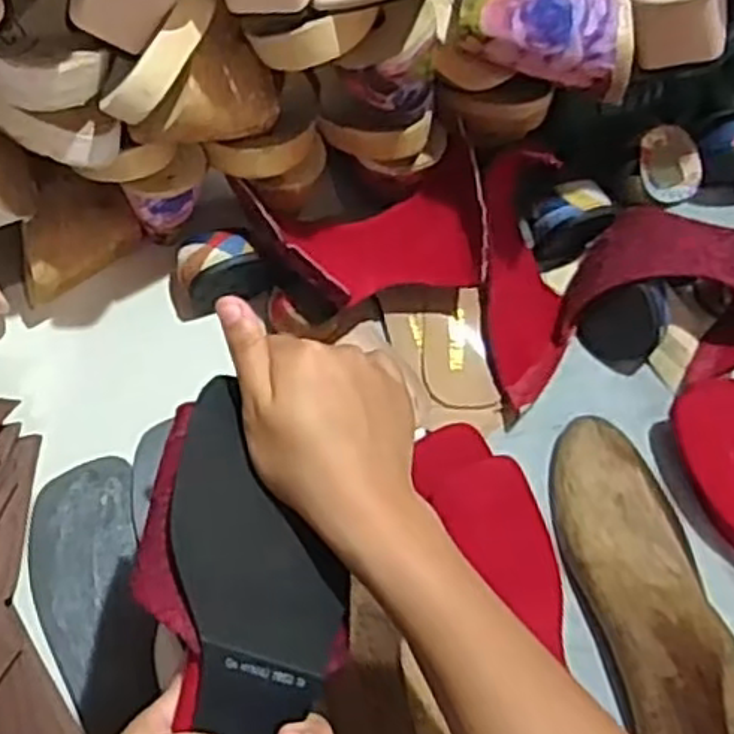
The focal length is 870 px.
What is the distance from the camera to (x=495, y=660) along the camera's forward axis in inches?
14.04

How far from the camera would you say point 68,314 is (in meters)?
0.57

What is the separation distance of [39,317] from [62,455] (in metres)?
0.10

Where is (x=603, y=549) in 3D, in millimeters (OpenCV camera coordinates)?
(131, 106, 568)

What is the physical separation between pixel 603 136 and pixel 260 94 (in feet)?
0.86

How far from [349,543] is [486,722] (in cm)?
8.0

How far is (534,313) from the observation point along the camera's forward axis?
654 millimetres

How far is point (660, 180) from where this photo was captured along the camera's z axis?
2.142 ft

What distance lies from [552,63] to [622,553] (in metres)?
0.29

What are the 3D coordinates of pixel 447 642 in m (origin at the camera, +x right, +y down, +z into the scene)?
(0.026, 0.105, 0.357)

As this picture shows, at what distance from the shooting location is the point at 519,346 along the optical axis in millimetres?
633

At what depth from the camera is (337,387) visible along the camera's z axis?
0.38m

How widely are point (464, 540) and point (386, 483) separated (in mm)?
197

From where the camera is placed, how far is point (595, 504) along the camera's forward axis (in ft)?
1.91

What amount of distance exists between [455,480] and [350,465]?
0.682 ft

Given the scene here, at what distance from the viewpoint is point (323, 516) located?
0.37 m

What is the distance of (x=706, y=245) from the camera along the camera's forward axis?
24.78 inches

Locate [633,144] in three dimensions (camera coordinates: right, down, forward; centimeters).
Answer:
(17.7, -15.8, 65.0)
